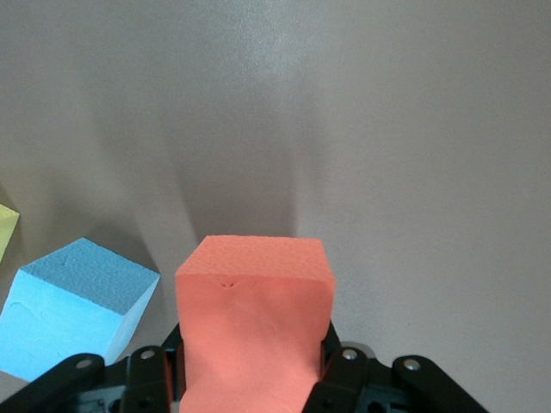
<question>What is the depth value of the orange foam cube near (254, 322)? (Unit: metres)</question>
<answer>0.123 m</answer>
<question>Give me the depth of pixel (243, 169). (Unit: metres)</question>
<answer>0.221 m</answer>
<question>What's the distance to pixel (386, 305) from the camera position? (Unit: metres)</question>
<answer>0.239 m</answer>
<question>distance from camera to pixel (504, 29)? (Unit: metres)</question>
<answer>0.206 m</answer>
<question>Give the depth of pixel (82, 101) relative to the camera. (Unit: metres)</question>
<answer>0.213 m</answer>
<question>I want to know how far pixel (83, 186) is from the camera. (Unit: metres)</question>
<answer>0.223 m</answer>
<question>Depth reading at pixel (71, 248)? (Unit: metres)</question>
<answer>0.211 m</answer>
